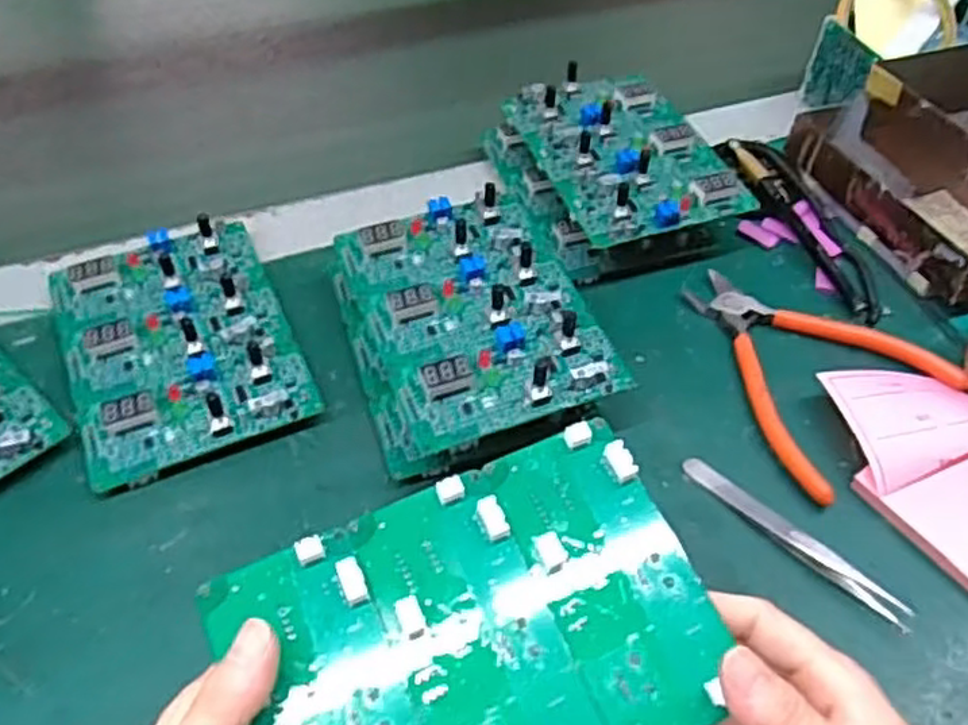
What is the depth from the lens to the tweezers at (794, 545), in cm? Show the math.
Edges: (683, 462), (901, 616)
Physical size parallel to the image plane ≈ 12.1 cm
Apparent size = √((901 − 683)² + (616 − 462)²) = 267 px
Focal length ≈ 870 px
Distance = focal length × physical size / apparent size = 870 × 12.1 / 267 = 39.4 cm
